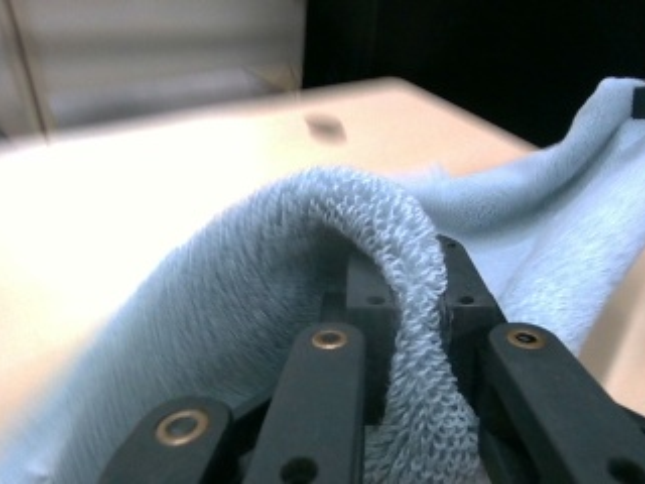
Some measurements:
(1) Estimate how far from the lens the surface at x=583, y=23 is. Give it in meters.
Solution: 0.987m
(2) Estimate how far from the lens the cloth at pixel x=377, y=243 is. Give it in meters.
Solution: 0.090m
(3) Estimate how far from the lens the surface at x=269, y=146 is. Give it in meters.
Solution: 0.502m
